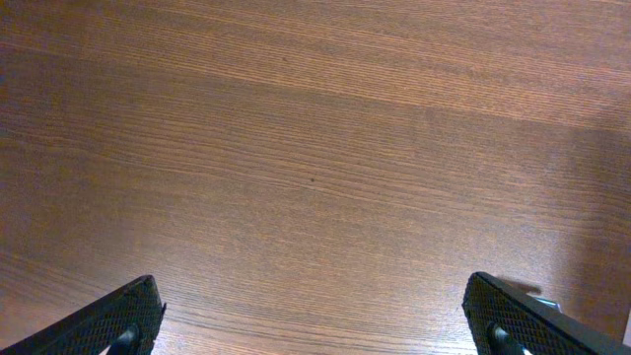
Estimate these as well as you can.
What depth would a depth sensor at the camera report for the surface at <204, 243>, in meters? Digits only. 0.340
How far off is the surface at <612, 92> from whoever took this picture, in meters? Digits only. 0.311
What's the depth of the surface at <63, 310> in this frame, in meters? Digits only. 0.352
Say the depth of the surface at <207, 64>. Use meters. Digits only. 0.335
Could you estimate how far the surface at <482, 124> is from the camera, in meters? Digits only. 0.320
